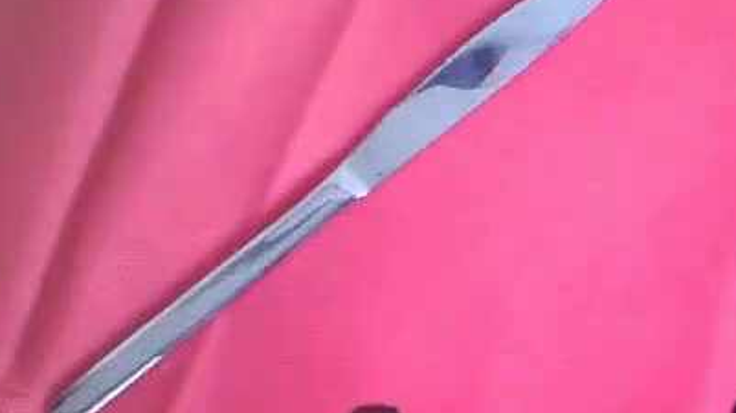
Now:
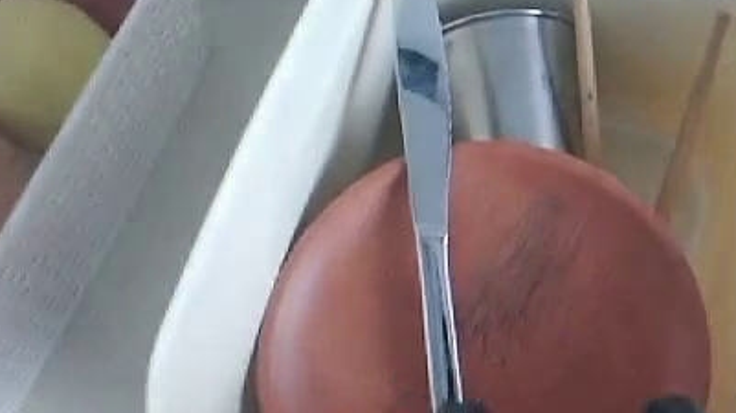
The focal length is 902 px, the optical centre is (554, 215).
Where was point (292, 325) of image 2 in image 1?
out of view
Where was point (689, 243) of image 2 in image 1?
out of view
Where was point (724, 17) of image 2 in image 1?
out of view
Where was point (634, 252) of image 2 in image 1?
out of view
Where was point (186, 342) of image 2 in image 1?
out of view
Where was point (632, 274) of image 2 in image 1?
out of view
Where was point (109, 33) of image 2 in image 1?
out of view
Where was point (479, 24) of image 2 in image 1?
out of view
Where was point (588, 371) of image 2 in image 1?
out of view
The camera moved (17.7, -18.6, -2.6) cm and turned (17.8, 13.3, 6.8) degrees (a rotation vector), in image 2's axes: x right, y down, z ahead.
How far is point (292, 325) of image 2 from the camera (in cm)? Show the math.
In image 1: out of view, so can't triangulate
Depth by eye ≈ 29.4 cm
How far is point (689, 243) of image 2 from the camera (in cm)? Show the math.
In image 1: out of view, so can't triangulate
Depth by eye ≈ 40.7 cm
